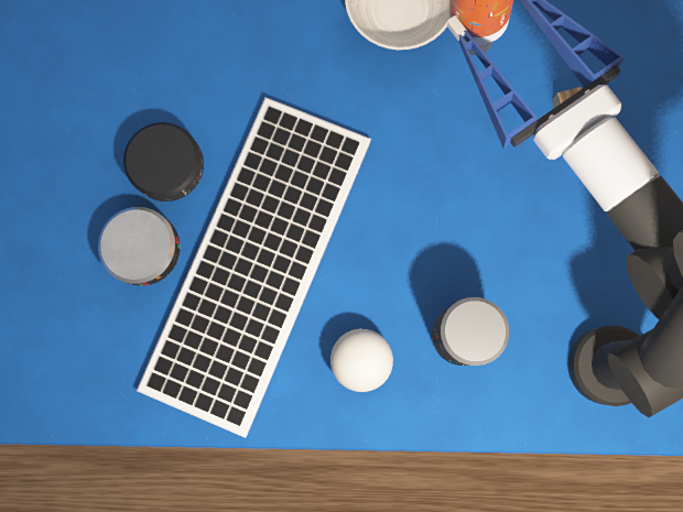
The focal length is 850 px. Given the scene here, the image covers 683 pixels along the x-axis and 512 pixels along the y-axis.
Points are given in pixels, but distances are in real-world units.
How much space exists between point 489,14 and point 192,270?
1.460ft

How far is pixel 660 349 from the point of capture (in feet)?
2.133

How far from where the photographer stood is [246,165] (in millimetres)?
949

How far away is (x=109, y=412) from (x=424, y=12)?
22.69 inches

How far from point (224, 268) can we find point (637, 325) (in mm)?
459

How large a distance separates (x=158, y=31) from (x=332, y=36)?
204mm

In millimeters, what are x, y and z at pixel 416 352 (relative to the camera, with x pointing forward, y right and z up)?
(934, 83, -107)

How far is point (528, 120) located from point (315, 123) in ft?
1.143

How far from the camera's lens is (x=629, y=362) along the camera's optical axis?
722mm

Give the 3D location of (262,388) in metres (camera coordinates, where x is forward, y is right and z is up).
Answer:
(0.920, -0.086, -0.144)

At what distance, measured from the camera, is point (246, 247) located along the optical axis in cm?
93.8

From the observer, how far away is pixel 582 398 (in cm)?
92.2

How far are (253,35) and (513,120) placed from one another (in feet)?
1.037

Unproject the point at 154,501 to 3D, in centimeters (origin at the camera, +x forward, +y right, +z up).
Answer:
(158.9, -35.0, -46.1)

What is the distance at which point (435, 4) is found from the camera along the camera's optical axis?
0.974 metres

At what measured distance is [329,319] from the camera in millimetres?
941

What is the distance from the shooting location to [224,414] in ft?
3.002

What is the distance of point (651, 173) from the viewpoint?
637 millimetres
